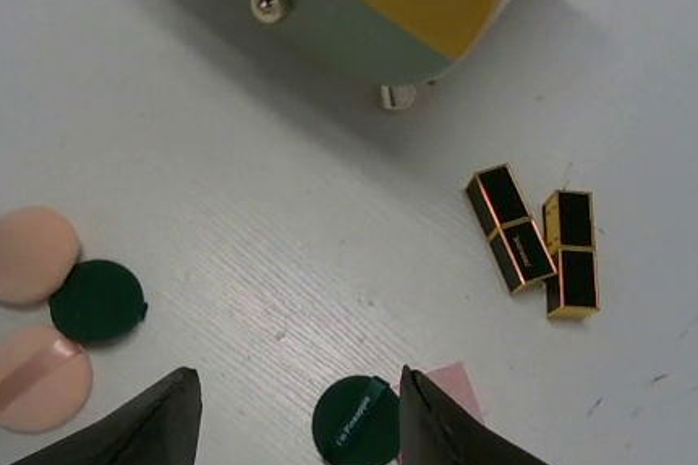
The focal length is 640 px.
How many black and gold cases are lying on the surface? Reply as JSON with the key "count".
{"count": 2}
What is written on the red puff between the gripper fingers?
That puff is dark green; it says "I'm Pineapple".
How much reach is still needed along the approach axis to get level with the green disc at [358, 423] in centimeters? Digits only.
8.8
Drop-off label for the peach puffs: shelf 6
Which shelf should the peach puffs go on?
The peach puffs should go on shelf 6.
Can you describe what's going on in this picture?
A gripper's dark fingers reach in from the bottom edge over a pale, lightly scuffed surface. Round cosmetic puffs in peach and dark green lie on the left and near the bottom, and black and gold lipstick-like cases rest on the right. Part of a grey-green and yellow object shows at the top.
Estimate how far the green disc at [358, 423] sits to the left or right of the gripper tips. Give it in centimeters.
right 2.3
